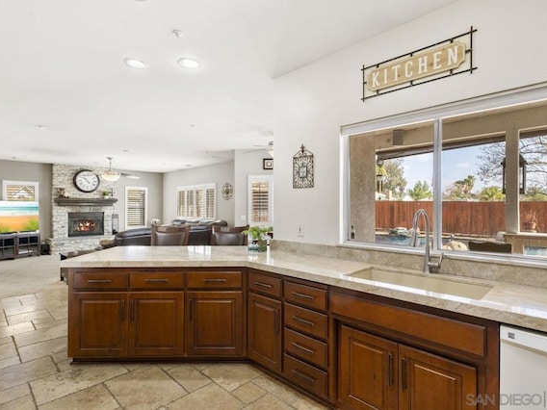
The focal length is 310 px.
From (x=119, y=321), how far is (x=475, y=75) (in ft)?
10.5

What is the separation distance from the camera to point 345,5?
2105 millimetres

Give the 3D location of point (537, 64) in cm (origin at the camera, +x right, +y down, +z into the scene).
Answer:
(151, -80, 175)

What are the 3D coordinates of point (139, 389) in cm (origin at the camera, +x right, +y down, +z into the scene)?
(-101, 138, 230)

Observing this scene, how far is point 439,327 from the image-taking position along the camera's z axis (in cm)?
155

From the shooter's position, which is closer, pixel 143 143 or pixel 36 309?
pixel 36 309

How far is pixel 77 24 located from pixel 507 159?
127 inches

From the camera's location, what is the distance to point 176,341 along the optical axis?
257cm

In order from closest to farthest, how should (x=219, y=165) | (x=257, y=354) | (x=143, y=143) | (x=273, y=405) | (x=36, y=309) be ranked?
(x=273, y=405) < (x=257, y=354) < (x=36, y=309) < (x=143, y=143) < (x=219, y=165)

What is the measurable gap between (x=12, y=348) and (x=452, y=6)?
15.4 ft

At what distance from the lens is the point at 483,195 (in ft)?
7.07

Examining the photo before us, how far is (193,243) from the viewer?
6.68 meters

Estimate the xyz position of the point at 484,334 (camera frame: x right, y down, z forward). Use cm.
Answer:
(98, 60, 142)

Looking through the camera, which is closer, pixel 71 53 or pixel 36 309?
pixel 71 53

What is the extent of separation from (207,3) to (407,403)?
2.75 meters

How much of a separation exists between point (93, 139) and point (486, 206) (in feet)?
21.6

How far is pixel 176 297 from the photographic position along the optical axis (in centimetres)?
255

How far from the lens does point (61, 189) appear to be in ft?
30.4

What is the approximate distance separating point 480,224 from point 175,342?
8.29 feet

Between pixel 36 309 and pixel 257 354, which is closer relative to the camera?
pixel 257 354

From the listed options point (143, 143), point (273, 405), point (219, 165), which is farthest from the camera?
point (219, 165)

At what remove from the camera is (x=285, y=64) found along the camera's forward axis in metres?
2.97

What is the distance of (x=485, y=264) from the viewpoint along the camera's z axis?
6.36ft
